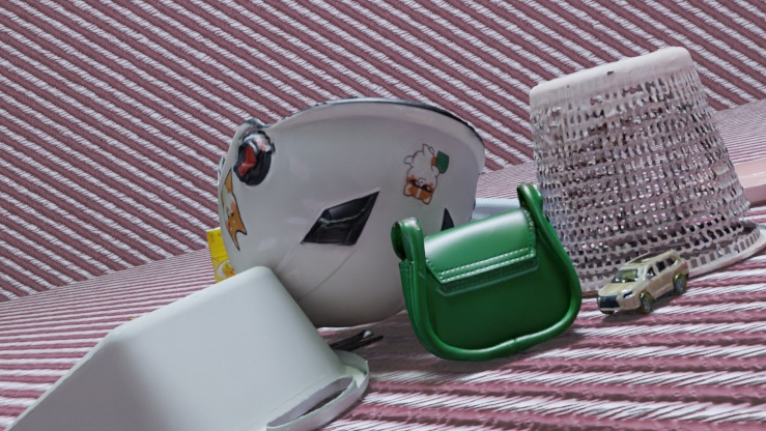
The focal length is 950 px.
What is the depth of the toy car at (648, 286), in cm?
74.6
